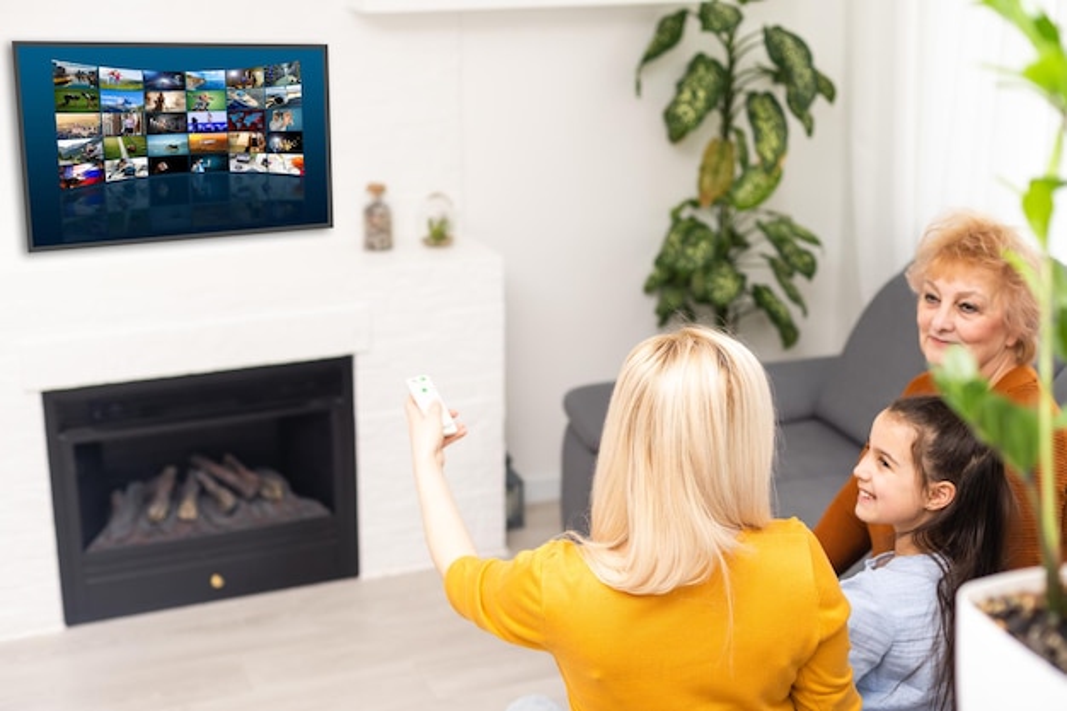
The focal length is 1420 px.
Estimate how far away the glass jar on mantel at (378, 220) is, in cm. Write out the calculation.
Edge pixels: (377, 182), (378, 250)
Real size ≈ 18.5 cm
Size in the image = √((378 − 377)² + (250 − 182)²) = 68 px
Depth = focal length × real size / size in the image = 1420 × 18.5 / 68 = 386.3 cm
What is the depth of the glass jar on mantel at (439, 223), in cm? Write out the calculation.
Edge pixels: (437, 192), (437, 247)
Real size ≈ 15.3 cm
Size in the image = 247 − 192 = 55 px
Depth = focal length × real size / size in the image = 1420 × 15.3 / 55 = 395.0 cm
